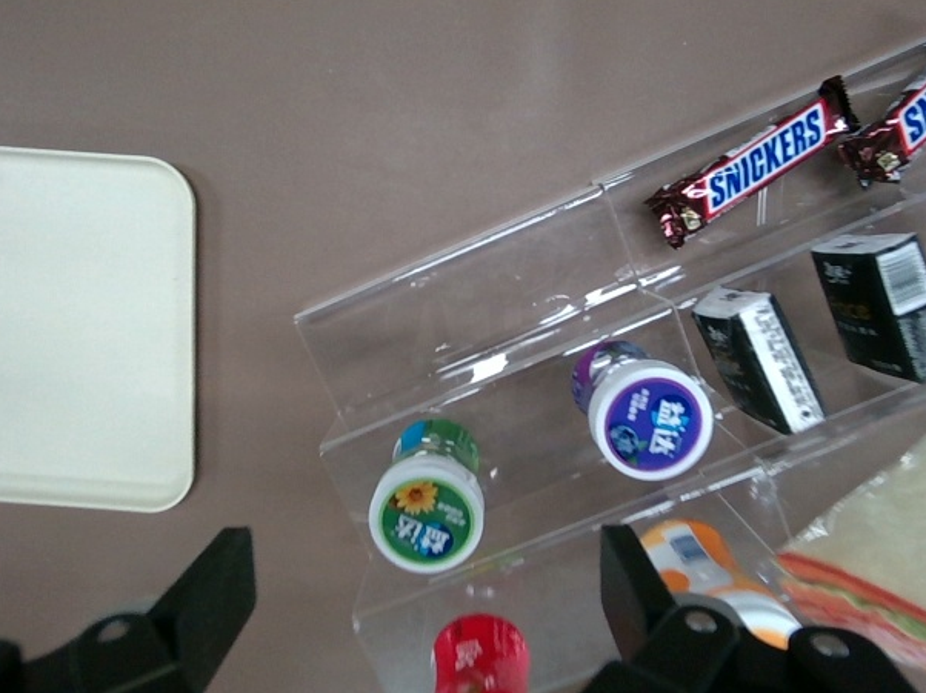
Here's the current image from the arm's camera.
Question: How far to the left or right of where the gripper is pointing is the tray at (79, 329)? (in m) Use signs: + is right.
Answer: -0.287

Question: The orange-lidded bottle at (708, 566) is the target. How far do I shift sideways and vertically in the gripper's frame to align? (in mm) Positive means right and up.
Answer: 115, -65

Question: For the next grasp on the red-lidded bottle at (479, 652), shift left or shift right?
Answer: right

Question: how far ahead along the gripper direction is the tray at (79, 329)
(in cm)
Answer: 29.1

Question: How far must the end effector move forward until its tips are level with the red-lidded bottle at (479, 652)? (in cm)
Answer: 11.4

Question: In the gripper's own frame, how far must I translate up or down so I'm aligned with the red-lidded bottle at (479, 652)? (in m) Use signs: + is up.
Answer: -0.118

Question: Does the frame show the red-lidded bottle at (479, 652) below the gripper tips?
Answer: yes

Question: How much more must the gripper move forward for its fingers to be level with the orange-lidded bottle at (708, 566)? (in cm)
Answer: 9.8

